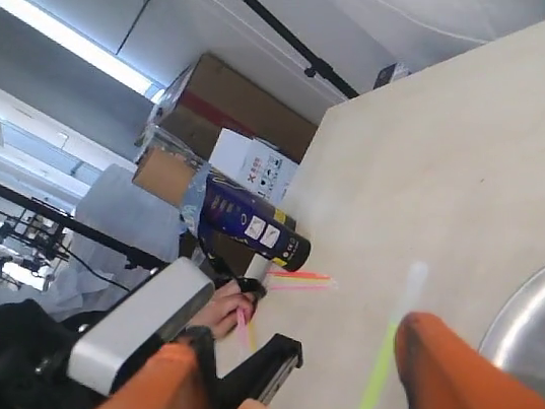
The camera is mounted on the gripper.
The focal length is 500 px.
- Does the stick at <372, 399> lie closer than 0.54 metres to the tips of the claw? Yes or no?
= yes
